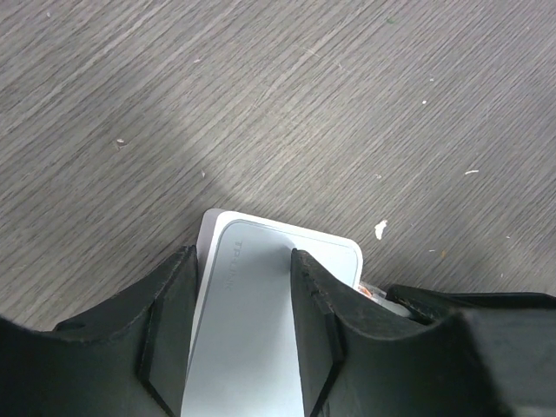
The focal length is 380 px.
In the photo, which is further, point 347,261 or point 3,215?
point 347,261

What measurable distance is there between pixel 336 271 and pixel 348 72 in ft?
0.301

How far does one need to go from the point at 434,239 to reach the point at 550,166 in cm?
9.4

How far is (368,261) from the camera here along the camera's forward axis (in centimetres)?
19.7

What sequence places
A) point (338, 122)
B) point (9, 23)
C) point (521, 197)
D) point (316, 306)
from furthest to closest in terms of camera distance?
point (521, 197), point (338, 122), point (9, 23), point (316, 306)

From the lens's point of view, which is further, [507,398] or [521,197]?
[521,197]

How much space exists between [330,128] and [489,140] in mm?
102

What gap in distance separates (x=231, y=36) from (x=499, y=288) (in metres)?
0.214

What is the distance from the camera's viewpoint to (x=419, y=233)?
20.8 cm

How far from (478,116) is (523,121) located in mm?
35

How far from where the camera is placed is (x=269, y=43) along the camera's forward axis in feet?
0.526

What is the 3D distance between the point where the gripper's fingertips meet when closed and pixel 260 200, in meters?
0.031

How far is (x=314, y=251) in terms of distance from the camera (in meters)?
0.155

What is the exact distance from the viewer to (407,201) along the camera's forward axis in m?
0.201

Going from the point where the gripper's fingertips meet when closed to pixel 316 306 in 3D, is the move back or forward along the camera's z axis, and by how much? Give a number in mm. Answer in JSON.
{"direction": "back", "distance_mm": 59}

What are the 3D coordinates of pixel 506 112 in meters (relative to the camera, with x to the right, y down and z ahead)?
(0.127, -0.054, 0.220)

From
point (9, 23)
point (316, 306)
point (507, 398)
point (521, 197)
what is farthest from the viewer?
point (521, 197)

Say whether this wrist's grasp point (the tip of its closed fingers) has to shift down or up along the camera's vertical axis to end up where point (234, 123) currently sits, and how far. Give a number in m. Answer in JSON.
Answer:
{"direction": "up", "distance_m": 0.055}

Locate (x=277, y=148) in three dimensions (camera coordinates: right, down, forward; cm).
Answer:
(-0.1, -2.7, 16.9)

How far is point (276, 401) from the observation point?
0.504 feet

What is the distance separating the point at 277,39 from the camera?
16.1cm

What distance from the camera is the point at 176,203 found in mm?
154

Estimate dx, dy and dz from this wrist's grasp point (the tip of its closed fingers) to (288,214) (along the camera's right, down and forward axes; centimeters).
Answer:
(1.9, -1.6, 2.7)

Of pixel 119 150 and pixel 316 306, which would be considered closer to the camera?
pixel 316 306

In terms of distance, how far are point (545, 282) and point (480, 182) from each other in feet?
0.305

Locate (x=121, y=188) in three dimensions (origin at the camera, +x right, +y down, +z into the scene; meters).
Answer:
(-0.063, -0.008, 0.145)

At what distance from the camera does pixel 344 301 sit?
0.091m
